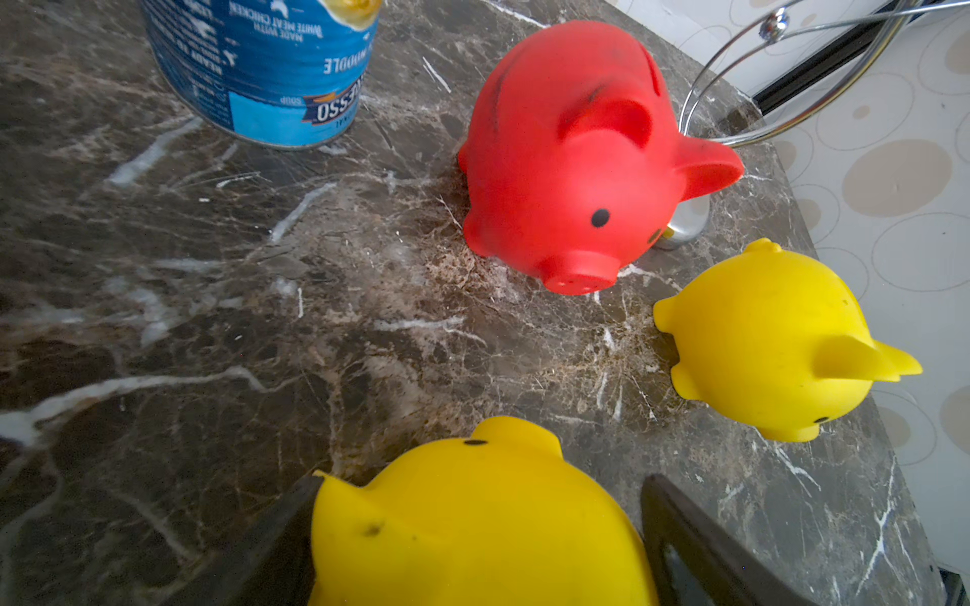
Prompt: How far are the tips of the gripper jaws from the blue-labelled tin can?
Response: Approx. 15 centimeters.

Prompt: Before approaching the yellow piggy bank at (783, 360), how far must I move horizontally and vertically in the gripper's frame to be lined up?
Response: 18 centimeters to the right and 3 centimeters down.

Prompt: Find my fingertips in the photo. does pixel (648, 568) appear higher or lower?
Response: Lower.

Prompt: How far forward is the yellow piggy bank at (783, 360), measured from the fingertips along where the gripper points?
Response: Approx. 10 centimeters.

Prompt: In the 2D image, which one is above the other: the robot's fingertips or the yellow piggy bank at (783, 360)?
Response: The yellow piggy bank at (783, 360).

